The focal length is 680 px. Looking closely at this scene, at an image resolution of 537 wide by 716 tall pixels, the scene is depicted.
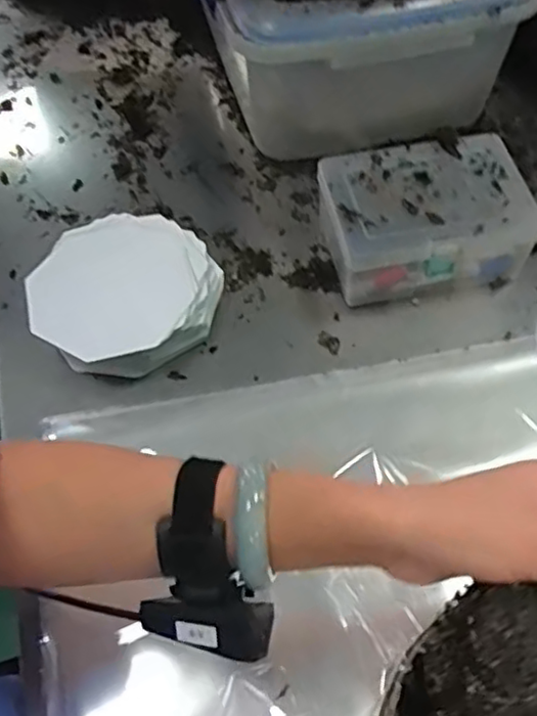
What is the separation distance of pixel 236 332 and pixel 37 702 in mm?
339

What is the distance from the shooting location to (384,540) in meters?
0.324

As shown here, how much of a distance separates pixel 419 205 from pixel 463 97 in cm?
21.4

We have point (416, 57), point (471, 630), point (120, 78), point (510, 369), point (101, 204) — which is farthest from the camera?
point (120, 78)

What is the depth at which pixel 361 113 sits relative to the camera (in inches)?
28.00

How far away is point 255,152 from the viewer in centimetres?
76.1

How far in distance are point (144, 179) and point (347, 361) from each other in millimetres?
313

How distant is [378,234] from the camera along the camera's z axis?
60.2 cm

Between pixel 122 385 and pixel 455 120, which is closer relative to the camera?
pixel 122 385

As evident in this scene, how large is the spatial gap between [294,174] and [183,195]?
0.399 ft

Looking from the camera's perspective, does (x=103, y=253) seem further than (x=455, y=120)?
No

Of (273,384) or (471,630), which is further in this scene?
(273,384)

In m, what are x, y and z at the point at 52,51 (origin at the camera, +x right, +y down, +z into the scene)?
(-0.268, -0.380, 0.875)

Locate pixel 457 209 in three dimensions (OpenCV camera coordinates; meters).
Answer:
(0.167, -0.131, 0.611)

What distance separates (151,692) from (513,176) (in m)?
0.661

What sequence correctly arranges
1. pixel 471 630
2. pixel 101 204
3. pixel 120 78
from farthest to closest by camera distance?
pixel 120 78 > pixel 101 204 > pixel 471 630

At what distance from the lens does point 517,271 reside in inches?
25.49

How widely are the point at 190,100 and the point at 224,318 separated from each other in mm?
329

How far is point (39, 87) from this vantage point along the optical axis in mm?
834

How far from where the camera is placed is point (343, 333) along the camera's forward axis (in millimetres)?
629

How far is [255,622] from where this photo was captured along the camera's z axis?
0.367 meters

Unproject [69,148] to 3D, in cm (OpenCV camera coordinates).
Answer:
(-22.1, -23.1, 77.4)

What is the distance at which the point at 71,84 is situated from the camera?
839mm
